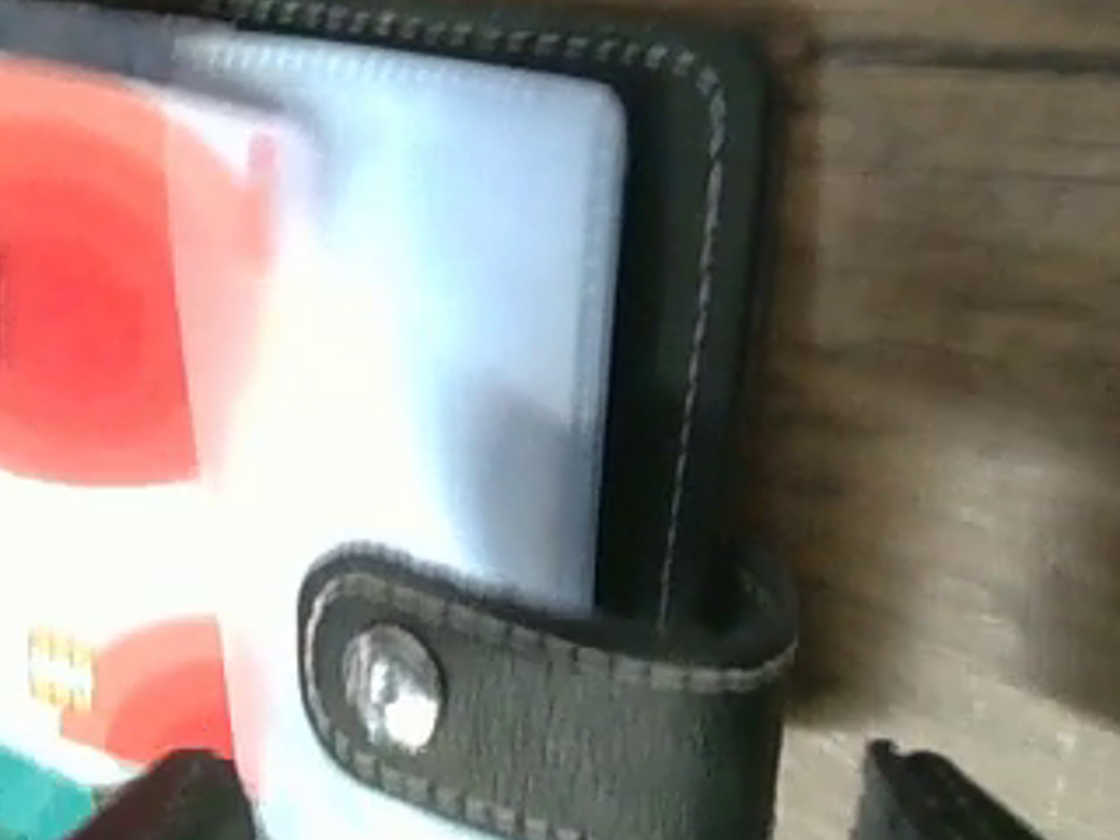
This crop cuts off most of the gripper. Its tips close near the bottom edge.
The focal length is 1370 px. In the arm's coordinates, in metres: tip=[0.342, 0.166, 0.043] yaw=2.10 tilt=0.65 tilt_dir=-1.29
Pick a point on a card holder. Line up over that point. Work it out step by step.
Card holder: at (659, 691)
Spot straight below the gripper: (629, 768)
Error right in the image ≈ 0.003 m
Error up in the image ≈ 0.007 m
Image right, in the arm's axes = (cos(yaw), sin(yaw)) = (cos(2.10), sin(2.10)) = (-0.505, 0.863)
Image up, in the arm's axes = (-sin(yaw), cos(yaw)) = (-0.863, -0.505)
Move = error right × image right + error up × image up = 0.003 × (-0.505, 0.863) + 0.007 × (-0.863, -0.505) = (-0.008, -0.001) m
New position = tip + move = (0.342, 0.166) + (-0.008, -0.001) = (0.334, 0.165) m
Distance to move = √((-0.008)² + (-0.001)²) = 0.008 m
Lined up to begin with (within 0.02 m)? 0.008 < 0.02, so yes
